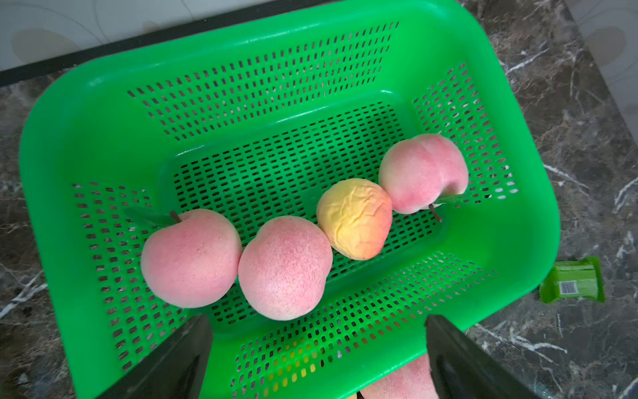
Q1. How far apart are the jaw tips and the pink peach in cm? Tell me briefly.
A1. 8.1 centimetres in a straight line.

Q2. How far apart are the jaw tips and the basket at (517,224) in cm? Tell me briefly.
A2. 22.1 centimetres in a straight line.

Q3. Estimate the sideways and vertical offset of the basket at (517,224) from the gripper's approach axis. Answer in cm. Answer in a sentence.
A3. Move 18.8 centimetres right and 2.7 centimetres down.

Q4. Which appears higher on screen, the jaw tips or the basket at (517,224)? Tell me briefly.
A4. In the photo, the basket at (517,224) appears higher than the jaw tips.

